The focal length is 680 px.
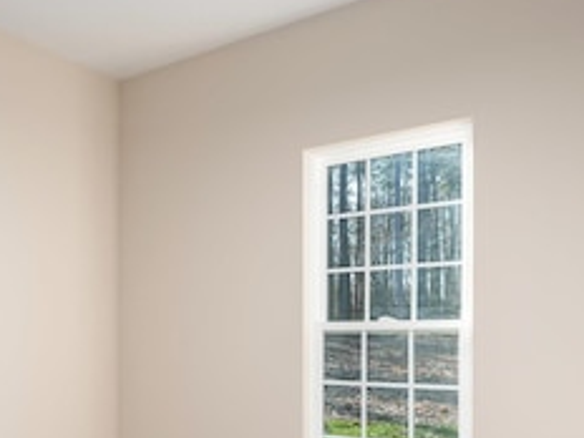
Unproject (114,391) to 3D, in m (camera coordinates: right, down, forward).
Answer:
(-1.19, 1.16, 4.32)

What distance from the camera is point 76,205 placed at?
4.21m

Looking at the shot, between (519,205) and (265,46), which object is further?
(265,46)

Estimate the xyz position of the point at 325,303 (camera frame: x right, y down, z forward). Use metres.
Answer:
(0.16, 0.49, 3.92)

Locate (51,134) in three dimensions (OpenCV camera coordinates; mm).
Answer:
(-1481, -521, 4075)

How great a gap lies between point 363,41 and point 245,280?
1395 mm

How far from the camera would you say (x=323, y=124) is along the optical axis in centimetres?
393

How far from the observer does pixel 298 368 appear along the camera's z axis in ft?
12.5

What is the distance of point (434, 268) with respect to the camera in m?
3.63

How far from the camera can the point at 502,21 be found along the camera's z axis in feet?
11.7

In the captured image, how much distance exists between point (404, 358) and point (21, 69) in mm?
2685

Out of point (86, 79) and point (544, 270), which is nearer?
point (544, 270)

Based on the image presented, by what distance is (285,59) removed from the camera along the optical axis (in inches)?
161

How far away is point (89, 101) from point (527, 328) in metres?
2.88

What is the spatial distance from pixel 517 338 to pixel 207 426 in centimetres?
177

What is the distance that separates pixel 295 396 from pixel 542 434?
121 cm

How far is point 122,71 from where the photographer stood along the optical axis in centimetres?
454

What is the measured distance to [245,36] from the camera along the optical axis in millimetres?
4203

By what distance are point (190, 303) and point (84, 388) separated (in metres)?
0.88

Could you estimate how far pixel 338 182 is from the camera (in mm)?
4001
